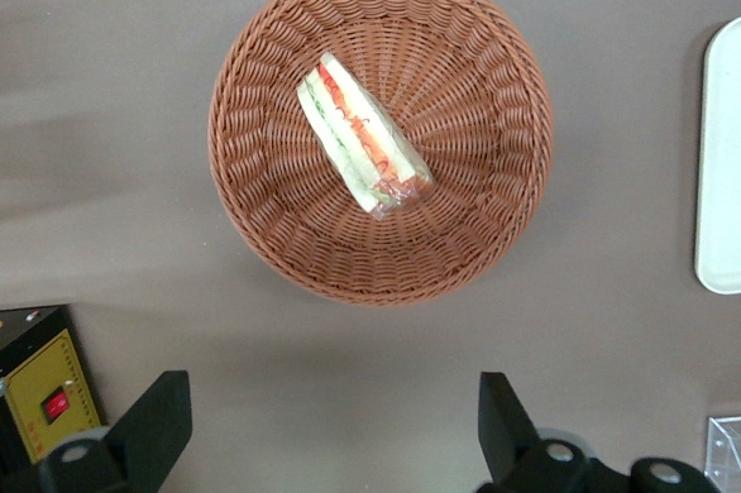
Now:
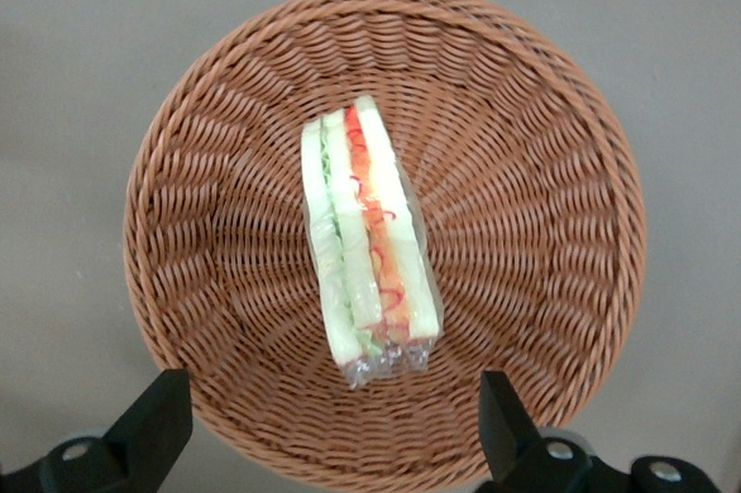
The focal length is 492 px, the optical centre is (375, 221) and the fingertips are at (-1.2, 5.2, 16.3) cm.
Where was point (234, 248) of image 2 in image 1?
[289, 185]
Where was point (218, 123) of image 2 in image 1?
[245, 111]
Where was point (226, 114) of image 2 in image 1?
[247, 103]
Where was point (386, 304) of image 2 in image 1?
[380, 170]
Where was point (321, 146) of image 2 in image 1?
[312, 97]
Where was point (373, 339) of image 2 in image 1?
[381, 191]
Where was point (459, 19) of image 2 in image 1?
out of view
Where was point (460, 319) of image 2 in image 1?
[450, 169]
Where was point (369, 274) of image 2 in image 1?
[366, 158]
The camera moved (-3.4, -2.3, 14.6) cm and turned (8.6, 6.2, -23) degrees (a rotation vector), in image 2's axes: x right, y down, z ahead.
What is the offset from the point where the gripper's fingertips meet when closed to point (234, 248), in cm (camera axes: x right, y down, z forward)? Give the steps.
Same point in image 1: (289, 185)
Lens distortion: small
Corrected for the turn = (289, 185) rotated by (-8.6, -6.2, 23) degrees = (242, 215)
Parallax in y = 215 - 248 = -33 px
Pixels from centre = 215 - 221 = -6 px
Depth = (focal length · move down - pixels from centre · move ahead) / parallax = (492 · (-2.3) - (-6) · 14.6) / (-33) = (-1131.6 - (-87.6)) / (-33) = -1044 / (-33) = 31.6 cm
Right of the camera = (x - centre x) · depth / focal length = (234 - 375) · 31.6 / 492 = -9.1 cm
Down from the camera = (y - centre y) · depth / focal length = (248 - 221) · 31.6 / 492 = 1.7 cm
Offset = (right, down, depth) - fingertips = (-9.1, 1.7, 31.6) - (-1.2, 5.2, 16.3) = (-7.9, -3.5, 15.3) cm
Would closing now pinch that exact spot? no
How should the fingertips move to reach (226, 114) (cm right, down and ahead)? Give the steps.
Same point in image 1: (247, 103)
Lens distortion: small, but the parallax is too slight for a reliable depth
Estimated depth ≈ 28.6 cm
Right of the camera = (x - centre x) · depth / focal length = (226 - 375) · 28.6 / 492 = -8.7 cm
Down from the camera = (y - centre y) · depth / focal length = (114 - 221) · 28.6 / 492 = -6.2 cm
Offset = (right, down, depth) - fingertips = (-8.7, -6.2, 28.6) - (-1.2, 5.2, 16.3) = (-7.5, -11.4, 12.3) cm
Would closing now pinch that exact spot? no
